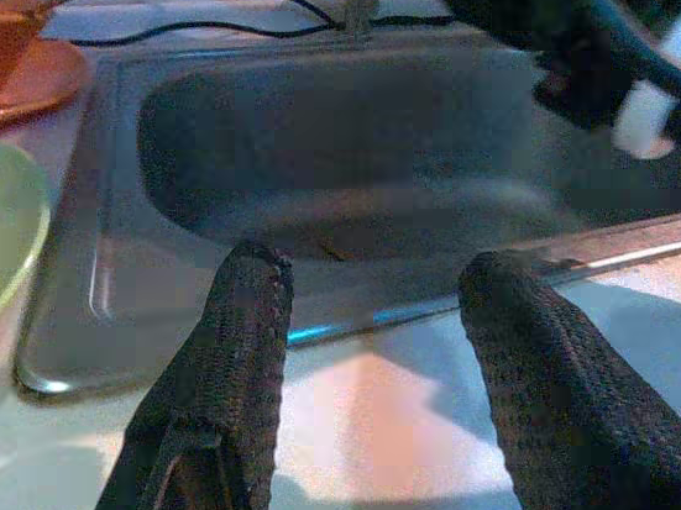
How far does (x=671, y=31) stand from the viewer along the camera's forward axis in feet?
0.414

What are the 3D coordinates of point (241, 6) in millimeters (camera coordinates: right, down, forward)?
(-97, -245, 483)

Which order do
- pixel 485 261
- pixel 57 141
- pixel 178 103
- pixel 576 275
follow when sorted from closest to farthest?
pixel 485 261 → pixel 576 275 → pixel 57 141 → pixel 178 103

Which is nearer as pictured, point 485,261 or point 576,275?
point 485,261

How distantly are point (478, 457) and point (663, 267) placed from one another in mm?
118

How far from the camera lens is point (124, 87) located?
1.209 ft

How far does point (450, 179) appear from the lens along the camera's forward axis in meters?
0.572

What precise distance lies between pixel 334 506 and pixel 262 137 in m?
0.401

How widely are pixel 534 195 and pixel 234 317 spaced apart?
0.543 meters

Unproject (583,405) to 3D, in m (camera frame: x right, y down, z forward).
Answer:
(0.030, 0.019, 0.062)

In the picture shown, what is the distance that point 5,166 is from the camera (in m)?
0.210

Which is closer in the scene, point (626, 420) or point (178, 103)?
point (626, 420)

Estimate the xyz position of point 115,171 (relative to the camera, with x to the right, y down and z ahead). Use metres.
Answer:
(-0.116, -0.043, 0.255)

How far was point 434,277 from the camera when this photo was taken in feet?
0.581

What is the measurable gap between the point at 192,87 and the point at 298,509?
372 mm

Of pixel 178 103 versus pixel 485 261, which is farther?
pixel 178 103

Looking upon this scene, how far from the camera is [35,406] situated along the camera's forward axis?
0.428ft

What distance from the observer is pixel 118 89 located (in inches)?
14.27

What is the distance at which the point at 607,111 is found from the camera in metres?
0.155

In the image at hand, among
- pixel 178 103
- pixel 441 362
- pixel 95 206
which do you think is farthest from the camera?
pixel 178 103

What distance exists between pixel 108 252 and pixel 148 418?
0.144 meters

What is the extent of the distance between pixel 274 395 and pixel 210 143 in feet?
1.253

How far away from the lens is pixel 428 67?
50.1 centimetres
